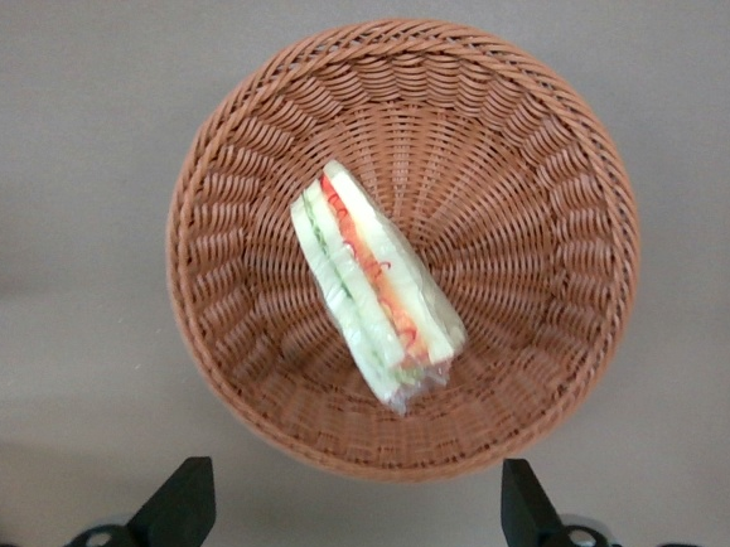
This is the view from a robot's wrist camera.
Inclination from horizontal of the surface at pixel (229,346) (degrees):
59 deg
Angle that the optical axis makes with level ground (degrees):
77 deg
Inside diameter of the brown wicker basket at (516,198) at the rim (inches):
11 inches
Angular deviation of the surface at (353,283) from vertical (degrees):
43 deg
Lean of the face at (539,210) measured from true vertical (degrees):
86 deg
